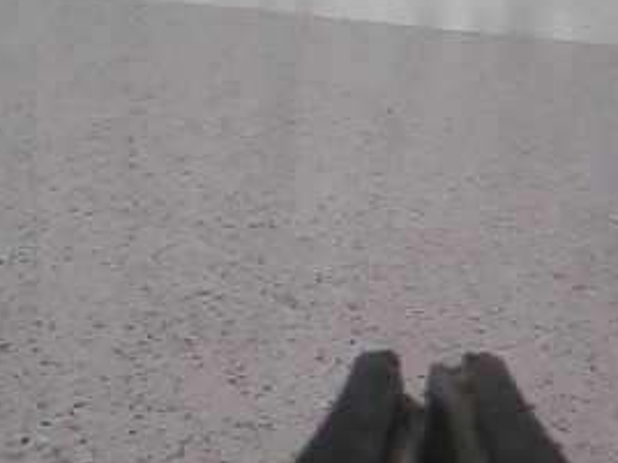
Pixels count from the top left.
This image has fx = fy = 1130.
depth from camera for point (370, 14)
(in cm) approximately 76.8 centimetres
Next: depth of point (487, 28) minus depth of point (243, 385). (in cm) approximately 45.0 centimetres
From where the camera stands, is point (330, 316) or point (294, 169) closer? point (330, 316)
Tell me the distance between the camera and point (579, 263). (in cm) approximately 40.6 centimetres
Compute the norm of the vector from point (423, 284) to point (330, 316). (in cm) approximately 4.1 centimetres
